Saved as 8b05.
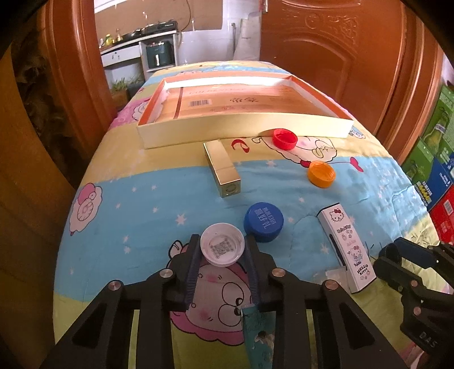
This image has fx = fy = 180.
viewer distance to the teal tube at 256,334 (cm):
7.8
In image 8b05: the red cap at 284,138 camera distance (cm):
19.8
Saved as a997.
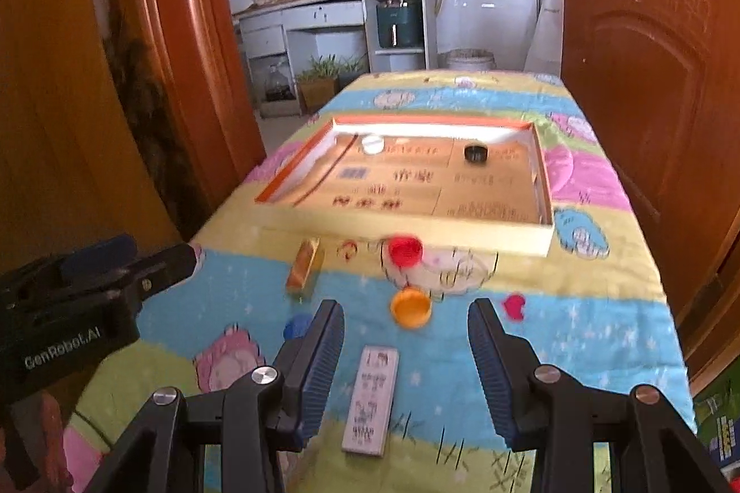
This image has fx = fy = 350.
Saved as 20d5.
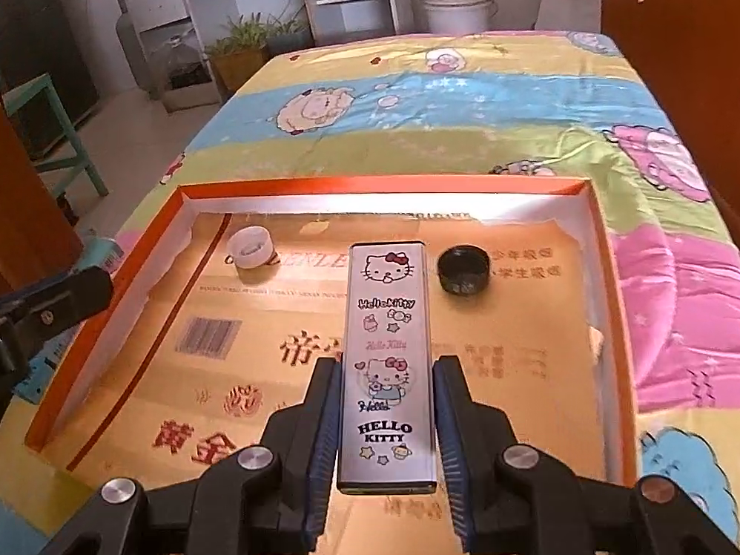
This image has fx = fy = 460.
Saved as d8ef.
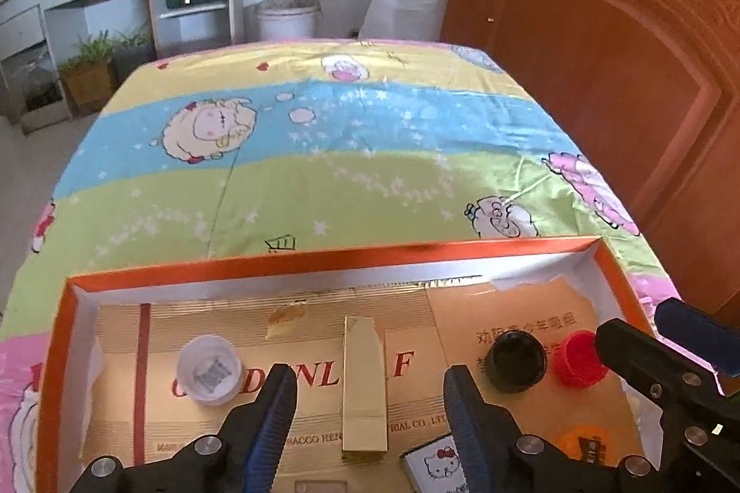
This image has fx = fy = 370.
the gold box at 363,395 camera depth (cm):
14.8
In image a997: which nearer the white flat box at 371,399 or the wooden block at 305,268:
white flat box
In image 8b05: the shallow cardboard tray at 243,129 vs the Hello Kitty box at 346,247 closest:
Hello Kitty box
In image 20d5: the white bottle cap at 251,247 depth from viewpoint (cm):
29.3
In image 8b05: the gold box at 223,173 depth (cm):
14.7
